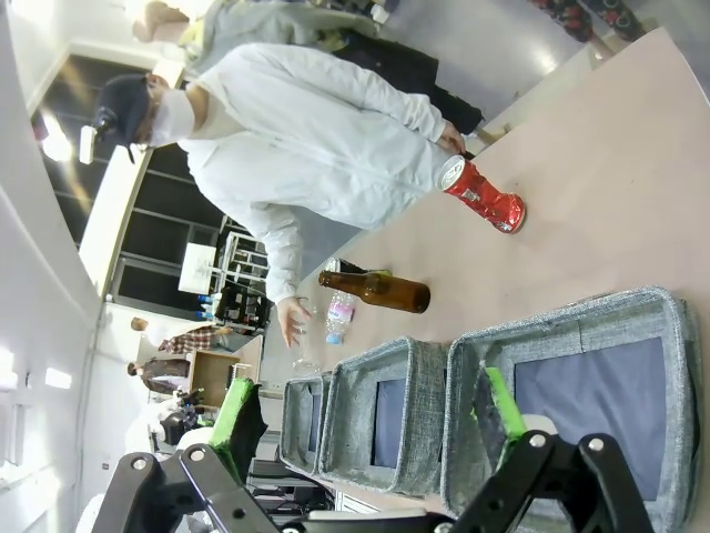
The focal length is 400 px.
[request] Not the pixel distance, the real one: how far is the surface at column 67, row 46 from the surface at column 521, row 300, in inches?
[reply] 234.9 in
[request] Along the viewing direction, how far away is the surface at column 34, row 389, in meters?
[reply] 2.711 m
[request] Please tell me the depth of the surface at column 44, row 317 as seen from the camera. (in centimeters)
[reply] 301.8 cm
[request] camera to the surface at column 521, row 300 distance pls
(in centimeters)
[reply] 49.2 cm
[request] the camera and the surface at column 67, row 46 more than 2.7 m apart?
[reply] yes
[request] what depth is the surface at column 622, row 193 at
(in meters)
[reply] 0.372 m
